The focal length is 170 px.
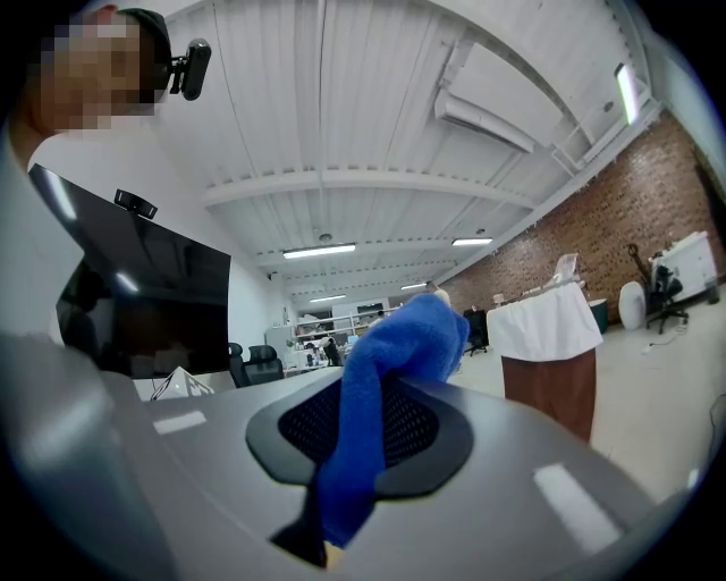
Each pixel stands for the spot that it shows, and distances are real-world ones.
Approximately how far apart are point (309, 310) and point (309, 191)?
334.2cm

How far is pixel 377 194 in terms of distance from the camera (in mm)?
2309

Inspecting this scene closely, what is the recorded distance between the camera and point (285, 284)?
430.9 cm

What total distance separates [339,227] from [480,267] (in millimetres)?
4148

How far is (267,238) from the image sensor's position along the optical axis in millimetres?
2734

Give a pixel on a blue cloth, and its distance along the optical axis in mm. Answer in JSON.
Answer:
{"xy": [404, 340], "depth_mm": 91}

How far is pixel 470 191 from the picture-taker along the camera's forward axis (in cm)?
216.6

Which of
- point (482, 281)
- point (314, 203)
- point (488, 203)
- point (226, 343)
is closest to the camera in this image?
point (226, 343)

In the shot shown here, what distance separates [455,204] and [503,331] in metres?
2.919

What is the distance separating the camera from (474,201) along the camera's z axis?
2.656 metres

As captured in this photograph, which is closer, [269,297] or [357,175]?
[357,175]

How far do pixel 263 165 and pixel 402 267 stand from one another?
3943mm

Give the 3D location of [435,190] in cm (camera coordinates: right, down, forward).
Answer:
(97.7, -132.6, 210.9)

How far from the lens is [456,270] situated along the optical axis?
16.141ft

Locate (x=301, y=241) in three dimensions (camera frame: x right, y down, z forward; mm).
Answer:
(-1194, -826, 3044)

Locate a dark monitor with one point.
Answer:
(136, 306)

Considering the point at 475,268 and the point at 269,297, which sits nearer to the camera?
the point at 269,297

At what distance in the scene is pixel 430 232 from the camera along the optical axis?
352.9cm

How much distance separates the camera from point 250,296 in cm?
269.4
